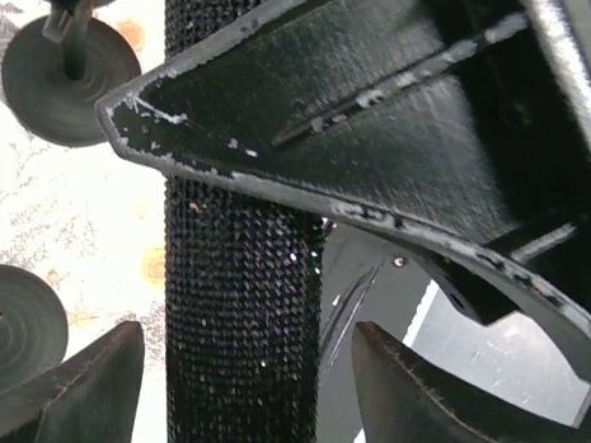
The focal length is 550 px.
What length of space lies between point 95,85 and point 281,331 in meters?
0.39

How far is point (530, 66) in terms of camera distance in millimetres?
102

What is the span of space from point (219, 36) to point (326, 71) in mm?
21

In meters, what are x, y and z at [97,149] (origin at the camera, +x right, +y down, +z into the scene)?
(-0.168, -0.061, 0.456)

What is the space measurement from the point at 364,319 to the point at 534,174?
16.73 inches

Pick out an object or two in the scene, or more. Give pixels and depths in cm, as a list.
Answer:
- black glitter microphone [239, 290]: 11.7 cm

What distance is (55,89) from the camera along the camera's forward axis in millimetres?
434

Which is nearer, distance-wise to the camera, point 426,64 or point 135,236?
point 426,64

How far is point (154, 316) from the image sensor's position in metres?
0.45

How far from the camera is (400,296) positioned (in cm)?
54.2

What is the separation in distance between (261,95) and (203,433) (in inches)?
2.98

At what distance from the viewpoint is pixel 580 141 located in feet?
0.33

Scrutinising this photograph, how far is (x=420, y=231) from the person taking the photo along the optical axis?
107mm

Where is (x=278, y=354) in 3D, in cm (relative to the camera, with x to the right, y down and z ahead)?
(-0.4, 3.0, 12.1)

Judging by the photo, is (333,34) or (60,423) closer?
(60,423)

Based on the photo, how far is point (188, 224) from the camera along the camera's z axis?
11.9 centimetres

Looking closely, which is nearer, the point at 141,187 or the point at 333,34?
the point at 333,34

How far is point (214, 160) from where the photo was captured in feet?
0.35
